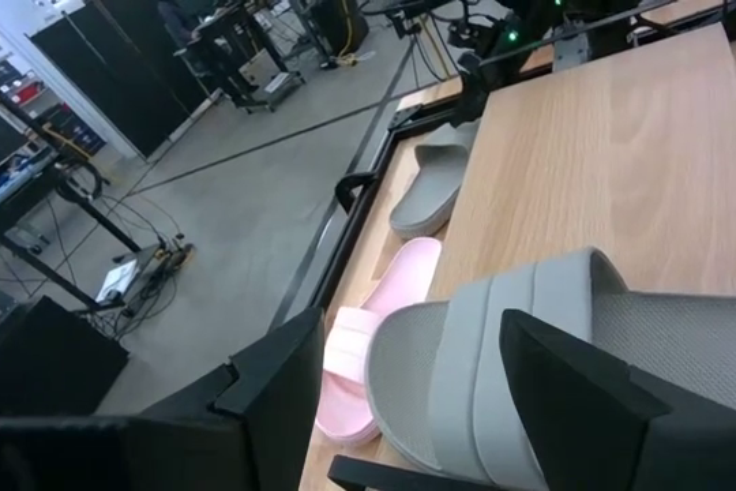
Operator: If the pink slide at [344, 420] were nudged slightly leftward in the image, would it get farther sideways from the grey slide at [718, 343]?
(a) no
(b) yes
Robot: (b)
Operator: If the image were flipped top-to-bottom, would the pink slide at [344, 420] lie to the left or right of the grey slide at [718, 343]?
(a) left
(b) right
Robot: (a)
